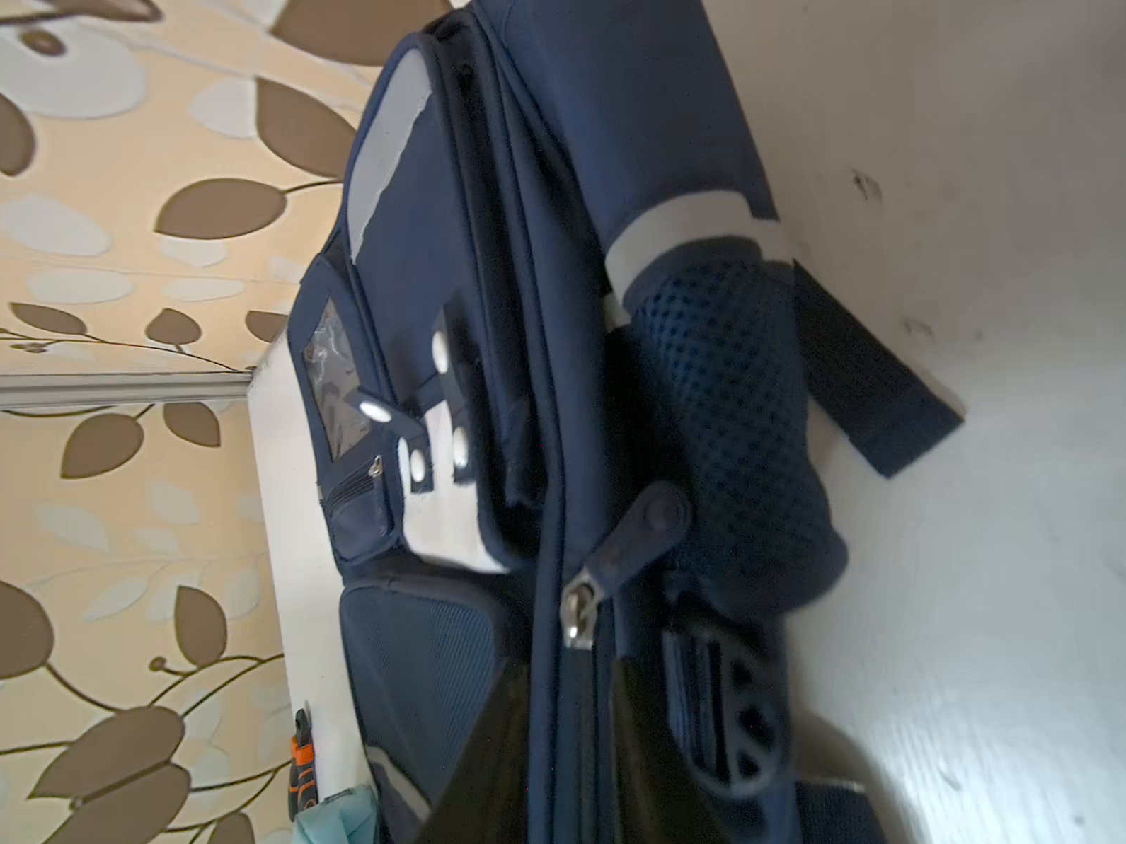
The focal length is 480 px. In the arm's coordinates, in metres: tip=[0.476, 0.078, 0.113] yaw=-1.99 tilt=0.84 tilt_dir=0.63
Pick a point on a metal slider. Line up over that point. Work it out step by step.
Metal slider: pixel (576, 613)
Spot straight below the gripper: (642, 637)
Error right in the picture ≈ -0.011 m
Error up in the picture ≈ 0.006 m
Picture right, in the arm's axes = (cos(yaw), sin(yaw)) = (cos(-1.99), sin(-1.99)) = (-0.407, -0.913)
Picture up, in the arm's axes = (-sin(yaw), cos(yaw)) = (0.913, -0.407)
Move = error right × picture right + error up × picture up = -0.011 × (-0.407, -0.913) + 0.006 × (0.913, -0.407) = (0.010, 0.008) m
Target = tip + move = (0.476, 0.078) + (0.010, 0.008) = (0.486, 0.086) m
Distance to move = √(0.010² + 0.008²) = 0.013 m
Lined up to begin with (within 0.02 m)? 0.013 < 0.02, so yes
